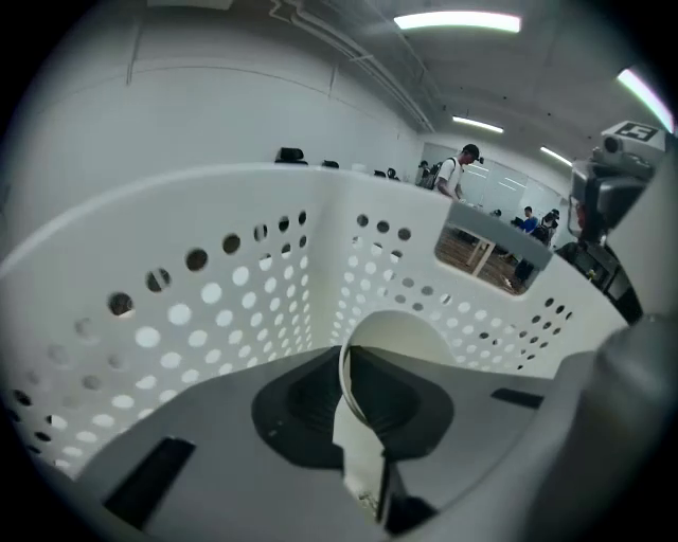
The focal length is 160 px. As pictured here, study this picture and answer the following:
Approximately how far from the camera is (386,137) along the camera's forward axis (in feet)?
10.102

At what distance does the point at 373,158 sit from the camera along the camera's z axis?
10.452ft

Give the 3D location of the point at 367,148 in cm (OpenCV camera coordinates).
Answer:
(51.1, -261.1, 290.9)

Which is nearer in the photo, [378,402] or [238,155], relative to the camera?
[378,402]

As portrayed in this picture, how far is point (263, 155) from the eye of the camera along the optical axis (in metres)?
1.705

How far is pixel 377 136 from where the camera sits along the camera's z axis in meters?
2.904

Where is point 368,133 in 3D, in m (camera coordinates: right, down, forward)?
(0.519, -2.851, 2.704)

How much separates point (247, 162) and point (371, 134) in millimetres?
2621

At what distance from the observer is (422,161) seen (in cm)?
436.3

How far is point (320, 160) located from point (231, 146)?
4.619 ft

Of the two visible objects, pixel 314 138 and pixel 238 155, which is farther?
pixel 314 138

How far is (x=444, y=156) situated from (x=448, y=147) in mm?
309

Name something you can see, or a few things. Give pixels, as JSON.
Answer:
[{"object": "basket wall", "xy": [211, 308]}, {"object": "cream cup", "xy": [408, 332]}]

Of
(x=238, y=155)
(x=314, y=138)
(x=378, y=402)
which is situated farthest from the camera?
(x=314, y=138)

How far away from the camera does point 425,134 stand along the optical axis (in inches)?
155.59

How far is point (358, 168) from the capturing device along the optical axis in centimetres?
33.6

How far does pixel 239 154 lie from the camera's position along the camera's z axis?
1497 millimetres

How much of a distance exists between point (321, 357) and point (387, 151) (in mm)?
4625
